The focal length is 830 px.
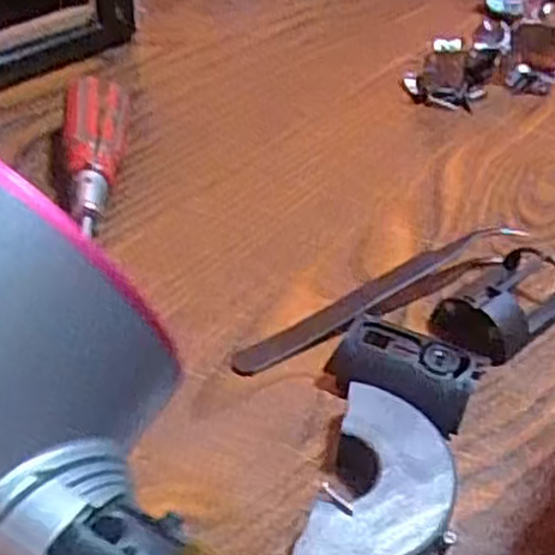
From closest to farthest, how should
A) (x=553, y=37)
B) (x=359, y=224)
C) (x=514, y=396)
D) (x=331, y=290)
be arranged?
(x=514, y=396)
(x=331, y=290)
(x=359, y=224)
(x=553, y=37)

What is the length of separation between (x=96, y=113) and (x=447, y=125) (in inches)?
6.46

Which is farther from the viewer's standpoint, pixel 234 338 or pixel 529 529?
pixel 234 338

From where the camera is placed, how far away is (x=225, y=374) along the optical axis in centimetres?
25.3

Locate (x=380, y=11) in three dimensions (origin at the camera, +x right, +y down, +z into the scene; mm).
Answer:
(61, -157, 495)

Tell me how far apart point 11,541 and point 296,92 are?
31.5 centimetres

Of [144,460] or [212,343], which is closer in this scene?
[144,460]

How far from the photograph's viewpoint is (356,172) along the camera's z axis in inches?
13.84

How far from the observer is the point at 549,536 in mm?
212

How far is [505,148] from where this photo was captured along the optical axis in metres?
0.38

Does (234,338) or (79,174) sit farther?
(79,174)

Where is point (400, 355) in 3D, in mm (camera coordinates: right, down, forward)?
(37, 23, 246)

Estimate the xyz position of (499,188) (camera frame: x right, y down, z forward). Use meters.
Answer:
(0.095, -0.038, 0.352)

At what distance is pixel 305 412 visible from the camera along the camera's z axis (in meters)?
0.24

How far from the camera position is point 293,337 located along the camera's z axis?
265mm

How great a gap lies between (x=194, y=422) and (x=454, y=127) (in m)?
0.22

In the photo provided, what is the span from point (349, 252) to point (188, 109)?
11.7cm

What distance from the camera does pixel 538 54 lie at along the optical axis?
1.444 ft

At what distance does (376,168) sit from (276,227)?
6.6cm

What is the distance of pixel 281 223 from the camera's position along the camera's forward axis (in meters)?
0.32

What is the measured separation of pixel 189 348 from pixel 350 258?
77mm

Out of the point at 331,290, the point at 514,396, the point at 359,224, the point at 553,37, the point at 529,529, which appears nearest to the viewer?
the point at 529,529

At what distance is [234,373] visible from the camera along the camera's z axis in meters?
0.25
